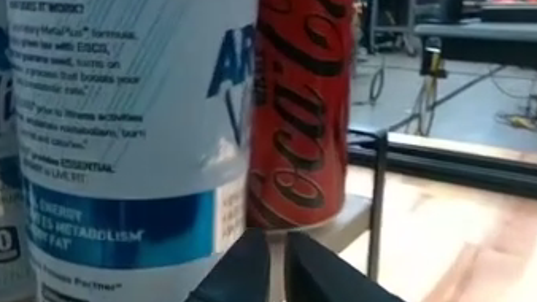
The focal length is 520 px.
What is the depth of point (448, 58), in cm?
104.3
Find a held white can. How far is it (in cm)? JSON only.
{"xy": [132, 78], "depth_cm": 10.3}
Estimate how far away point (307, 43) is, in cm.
17.0
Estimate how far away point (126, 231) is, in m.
0.112
